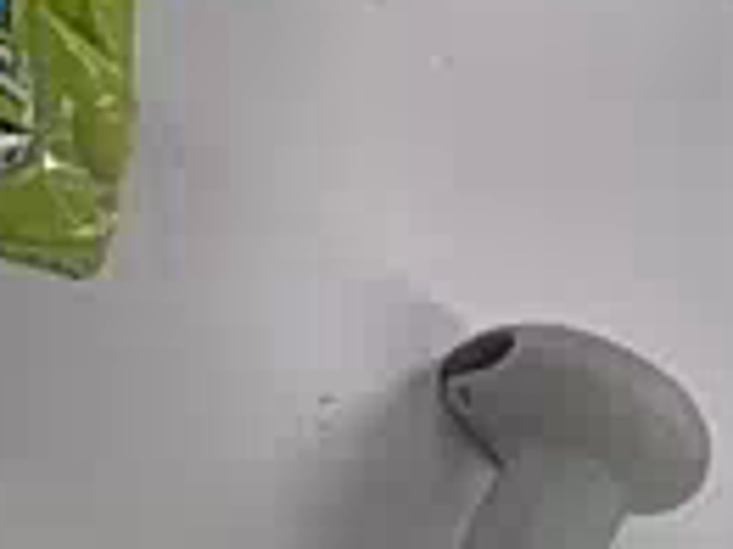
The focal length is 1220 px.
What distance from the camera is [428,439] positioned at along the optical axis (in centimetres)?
38.1

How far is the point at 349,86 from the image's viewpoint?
1.407 ft

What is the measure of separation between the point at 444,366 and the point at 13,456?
0.447 ft

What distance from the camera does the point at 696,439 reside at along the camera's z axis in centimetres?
32.7

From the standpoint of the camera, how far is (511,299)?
42.8 cm

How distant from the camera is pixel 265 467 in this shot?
34.5 cm

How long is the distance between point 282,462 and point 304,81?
13.9 centimetres

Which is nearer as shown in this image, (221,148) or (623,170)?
(221,148)

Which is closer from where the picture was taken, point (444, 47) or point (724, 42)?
point (444, 47)

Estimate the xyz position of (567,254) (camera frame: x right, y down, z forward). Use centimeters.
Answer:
(7.4, -0.8, 45.5)

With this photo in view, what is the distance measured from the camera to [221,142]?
386 mm

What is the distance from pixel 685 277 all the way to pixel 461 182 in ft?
0.36

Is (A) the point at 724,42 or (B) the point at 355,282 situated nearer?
(B) the point at 355,282

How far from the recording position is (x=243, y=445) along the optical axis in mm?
344

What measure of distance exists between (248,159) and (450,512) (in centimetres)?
12.7

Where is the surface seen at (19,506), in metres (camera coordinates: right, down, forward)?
(-0.087, 0.058, 0.302)

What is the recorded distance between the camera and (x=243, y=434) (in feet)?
1.13

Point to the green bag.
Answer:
(92, 14)
